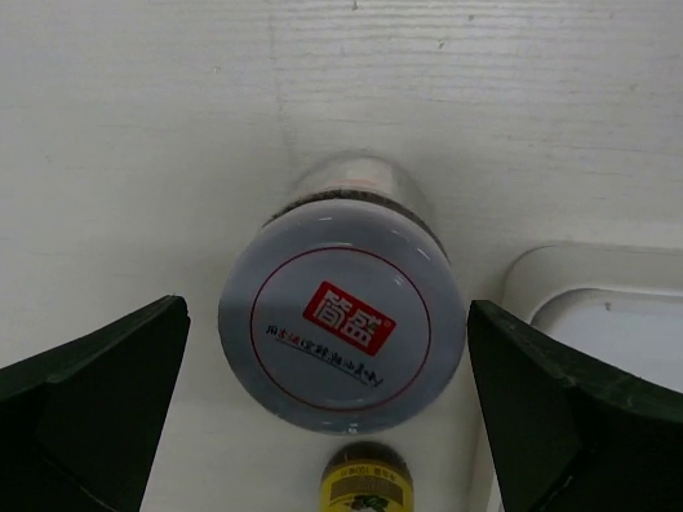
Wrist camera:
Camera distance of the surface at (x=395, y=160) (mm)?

about 203 mm

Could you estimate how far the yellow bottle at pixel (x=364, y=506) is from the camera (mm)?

about 208 mm

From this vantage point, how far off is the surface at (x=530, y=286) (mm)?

about 186 mm

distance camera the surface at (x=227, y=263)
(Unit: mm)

about 222 mm

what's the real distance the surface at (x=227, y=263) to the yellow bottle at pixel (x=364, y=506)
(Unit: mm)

about 117 mm

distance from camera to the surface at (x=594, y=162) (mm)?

about 197 mm

